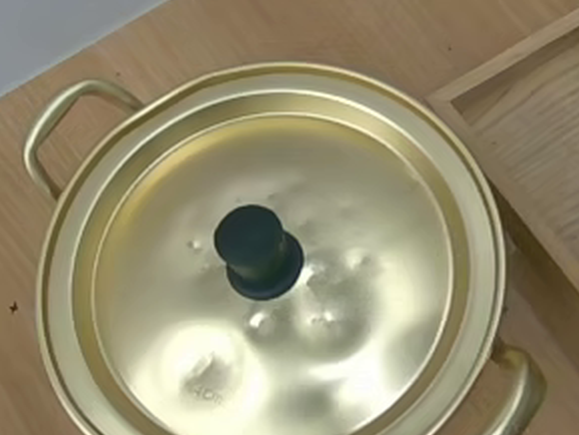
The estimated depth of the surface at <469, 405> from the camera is 0.321 m.
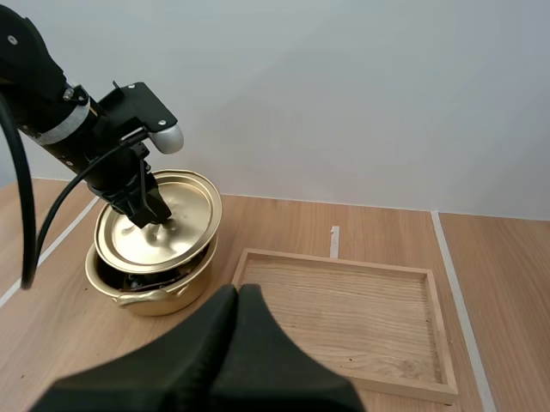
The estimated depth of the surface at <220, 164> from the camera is 0.585 m.
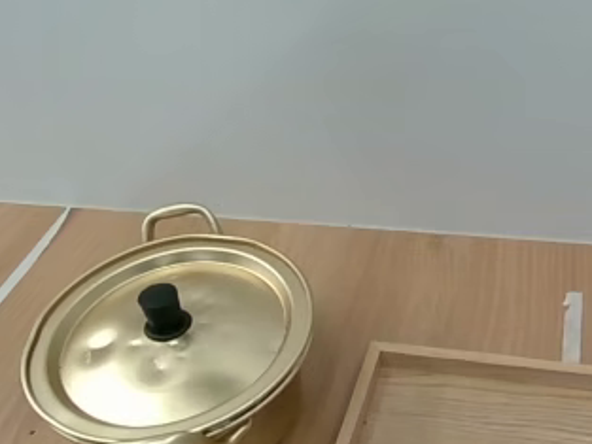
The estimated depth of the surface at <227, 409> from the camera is 0.390 m.
